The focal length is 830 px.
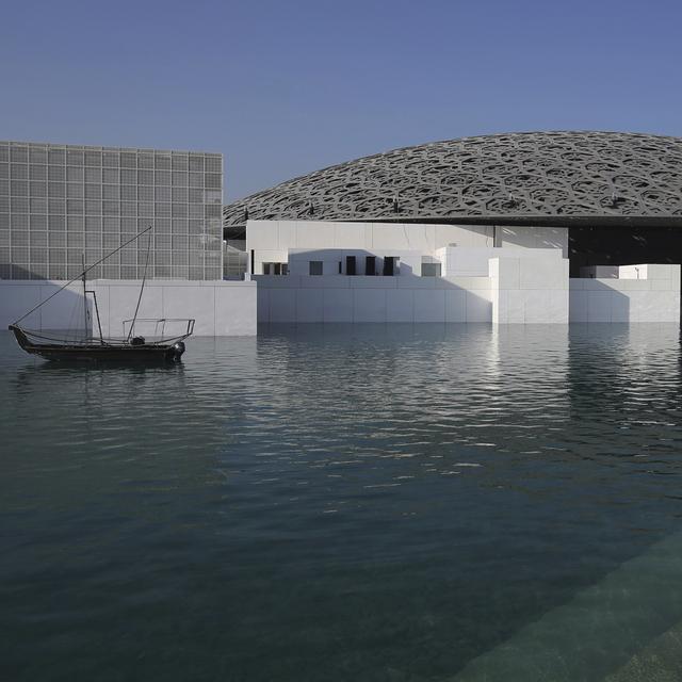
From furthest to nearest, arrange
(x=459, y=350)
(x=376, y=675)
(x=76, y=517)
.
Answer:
1. (x=459, y=350)
2. (x=76, y=517)
3. (x=376, y=675)

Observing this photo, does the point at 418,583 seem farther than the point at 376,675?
Yes

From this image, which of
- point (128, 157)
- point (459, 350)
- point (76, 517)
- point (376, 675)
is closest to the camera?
point (376, 675)

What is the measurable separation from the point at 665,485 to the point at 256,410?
9.45 m

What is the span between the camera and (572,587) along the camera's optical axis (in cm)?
820

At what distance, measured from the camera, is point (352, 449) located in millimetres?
14508

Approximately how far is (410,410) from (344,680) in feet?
41.3

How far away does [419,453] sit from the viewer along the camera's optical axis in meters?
14.2

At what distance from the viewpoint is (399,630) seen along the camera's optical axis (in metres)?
7.21

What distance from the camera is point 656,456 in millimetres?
14055

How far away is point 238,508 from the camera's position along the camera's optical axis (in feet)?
35.3

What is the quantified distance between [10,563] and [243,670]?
350 centimetres

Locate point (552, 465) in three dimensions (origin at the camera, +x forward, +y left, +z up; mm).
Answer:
(13406, -3420, -2007)

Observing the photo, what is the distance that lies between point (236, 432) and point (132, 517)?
576 centimetres

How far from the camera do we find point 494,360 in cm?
3148

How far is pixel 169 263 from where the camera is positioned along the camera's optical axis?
145 ft

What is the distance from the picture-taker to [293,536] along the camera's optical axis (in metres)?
9.62

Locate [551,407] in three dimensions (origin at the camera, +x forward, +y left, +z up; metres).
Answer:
(19.47, -4.94, -1.56)

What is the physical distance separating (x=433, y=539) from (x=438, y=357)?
23.5 m

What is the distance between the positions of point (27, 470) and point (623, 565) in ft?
29.0

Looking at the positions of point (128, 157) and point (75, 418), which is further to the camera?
point (128, 157)

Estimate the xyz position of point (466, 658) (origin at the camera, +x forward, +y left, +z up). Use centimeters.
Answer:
(679, -103, -260)

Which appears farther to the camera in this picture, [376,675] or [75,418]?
[75,418]
